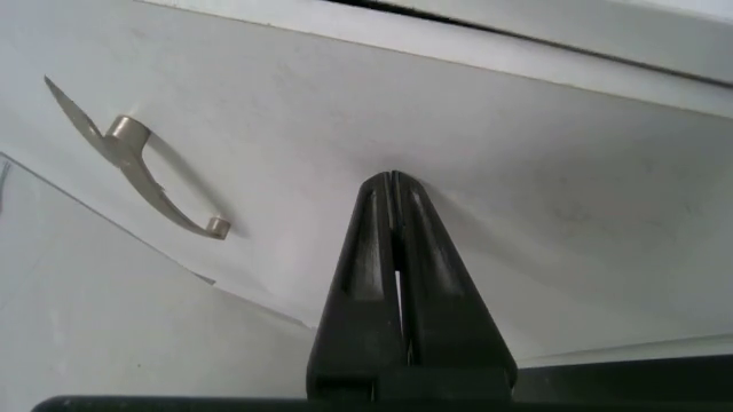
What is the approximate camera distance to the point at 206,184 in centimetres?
28.5

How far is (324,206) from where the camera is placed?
24.5 centimetres

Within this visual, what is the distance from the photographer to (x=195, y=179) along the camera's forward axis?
0.28 m

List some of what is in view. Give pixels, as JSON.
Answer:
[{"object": "handle", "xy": [144, 183]}]

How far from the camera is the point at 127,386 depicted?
0.83m
